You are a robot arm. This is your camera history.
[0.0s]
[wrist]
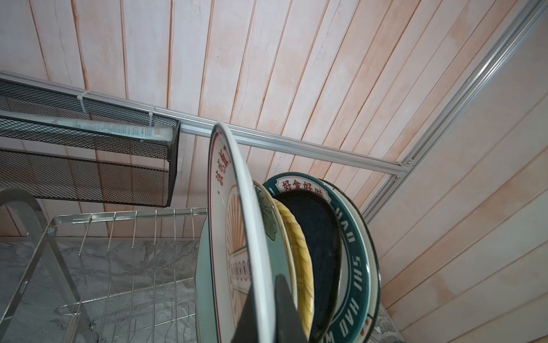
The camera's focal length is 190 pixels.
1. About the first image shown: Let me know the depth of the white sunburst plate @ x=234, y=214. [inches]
The depth is 6.6 inches.
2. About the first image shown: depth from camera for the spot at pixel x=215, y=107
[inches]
Estimated at 17.8 inches.
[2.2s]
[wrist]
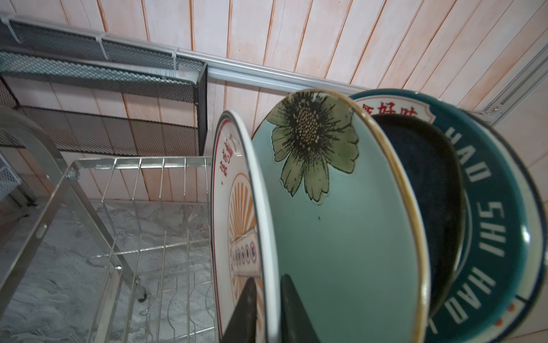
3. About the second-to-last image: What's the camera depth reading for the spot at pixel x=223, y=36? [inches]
About 15.1 inches from the camera.
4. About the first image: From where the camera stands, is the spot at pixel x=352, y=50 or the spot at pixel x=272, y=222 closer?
The spot at pixel x=272, y=222, it seems.
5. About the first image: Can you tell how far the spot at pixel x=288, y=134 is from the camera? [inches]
Approximately 21.2 inches.
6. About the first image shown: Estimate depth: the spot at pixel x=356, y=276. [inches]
Maybe 7.2 inches.
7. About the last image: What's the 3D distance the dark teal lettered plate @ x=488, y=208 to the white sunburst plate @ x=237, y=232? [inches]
Somewhere around 6.5 inches.
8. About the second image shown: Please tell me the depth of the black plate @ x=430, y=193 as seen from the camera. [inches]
It's 5.1 inches away.
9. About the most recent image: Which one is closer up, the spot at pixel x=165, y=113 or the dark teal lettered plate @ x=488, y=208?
The dark teal lettered plate @ x=488, y=208, I think.
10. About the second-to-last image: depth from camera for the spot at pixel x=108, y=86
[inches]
14.9 inches.
